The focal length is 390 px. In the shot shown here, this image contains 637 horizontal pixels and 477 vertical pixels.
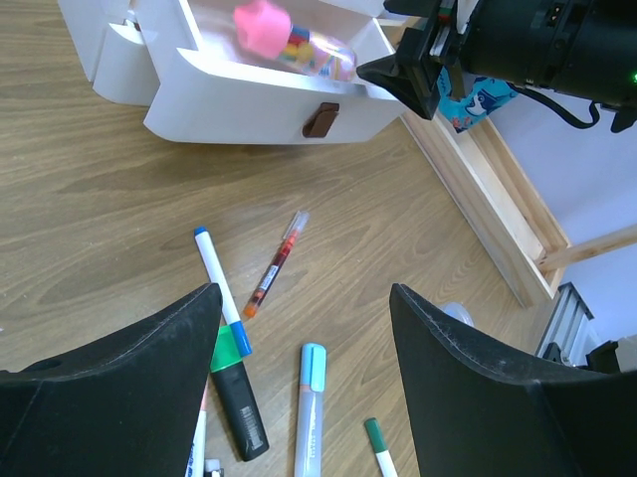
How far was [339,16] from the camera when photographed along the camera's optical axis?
0.394 metres

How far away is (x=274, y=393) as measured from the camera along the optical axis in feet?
1.133

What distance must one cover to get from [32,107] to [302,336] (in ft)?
1.009

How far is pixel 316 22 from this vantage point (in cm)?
38.7

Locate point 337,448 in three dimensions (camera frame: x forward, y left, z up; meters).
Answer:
(0.360, -0.016, -0.191)

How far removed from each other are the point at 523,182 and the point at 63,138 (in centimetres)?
80.6

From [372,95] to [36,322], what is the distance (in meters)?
0.321

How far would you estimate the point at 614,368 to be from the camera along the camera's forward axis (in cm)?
51.3

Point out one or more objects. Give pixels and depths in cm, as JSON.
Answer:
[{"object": "green-and-black highlighter", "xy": [237, 388], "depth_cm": 31.2}, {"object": "red pen", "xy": [274, 268], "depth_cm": 38.7}, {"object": "blue-capped white pen", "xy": [216, 269], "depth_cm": 34.9}, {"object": "light-blue marker", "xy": [311, 407], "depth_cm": 34.6}]

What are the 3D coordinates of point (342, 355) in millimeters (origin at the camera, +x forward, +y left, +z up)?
(407, -23, -117)

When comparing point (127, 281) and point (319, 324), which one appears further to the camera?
point (319, 324)

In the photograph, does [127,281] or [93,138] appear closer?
[127,281]

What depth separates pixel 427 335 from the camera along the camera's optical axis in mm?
101

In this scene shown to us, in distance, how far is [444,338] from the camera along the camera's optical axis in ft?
0.300

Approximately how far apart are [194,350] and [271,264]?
10.87 inches

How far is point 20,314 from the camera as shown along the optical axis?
0.259 meters

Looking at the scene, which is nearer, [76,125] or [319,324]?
[76,125]

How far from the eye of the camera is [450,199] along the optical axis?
2.240 ft
